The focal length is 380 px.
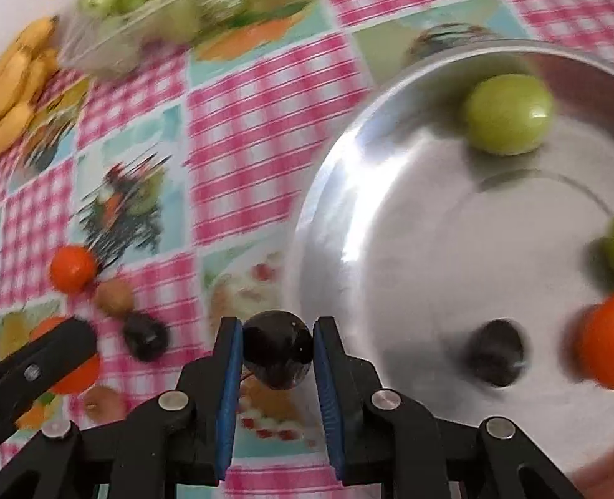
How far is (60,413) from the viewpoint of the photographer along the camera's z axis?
8.51 inches

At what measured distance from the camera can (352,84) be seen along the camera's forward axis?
0.215 m

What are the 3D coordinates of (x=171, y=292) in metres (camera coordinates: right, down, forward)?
(-0.080, 0.026, 0.214)

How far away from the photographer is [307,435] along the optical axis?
16.8 cm

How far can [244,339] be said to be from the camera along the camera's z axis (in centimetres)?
12.5

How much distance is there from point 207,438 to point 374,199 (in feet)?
0.465

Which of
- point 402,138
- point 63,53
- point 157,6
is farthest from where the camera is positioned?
point 63,53

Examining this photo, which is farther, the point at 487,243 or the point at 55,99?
the point at 55,99

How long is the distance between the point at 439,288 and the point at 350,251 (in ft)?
0.152

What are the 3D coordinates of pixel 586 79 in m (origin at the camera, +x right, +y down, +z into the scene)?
(0.150, -0.085, 0.146)

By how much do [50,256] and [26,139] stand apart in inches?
7.67

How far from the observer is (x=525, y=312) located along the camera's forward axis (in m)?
0.154

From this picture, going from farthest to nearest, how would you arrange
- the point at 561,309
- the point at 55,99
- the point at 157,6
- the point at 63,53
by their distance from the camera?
the point at 55,99
the point at 63,53
the point at 157,6
the point at 561,309

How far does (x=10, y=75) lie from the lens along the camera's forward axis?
0.963 ft

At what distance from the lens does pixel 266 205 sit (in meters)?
0.211

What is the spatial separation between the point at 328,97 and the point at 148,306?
16.8 centimetres

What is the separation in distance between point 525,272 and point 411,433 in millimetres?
122

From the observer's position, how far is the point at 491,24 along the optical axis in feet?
0.642

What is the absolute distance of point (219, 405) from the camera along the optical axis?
0.081 metres

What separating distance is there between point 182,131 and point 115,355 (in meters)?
0.159

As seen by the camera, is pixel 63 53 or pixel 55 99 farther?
pixel 55 99

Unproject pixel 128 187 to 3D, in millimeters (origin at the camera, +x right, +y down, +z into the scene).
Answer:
(-128, -44, 252)
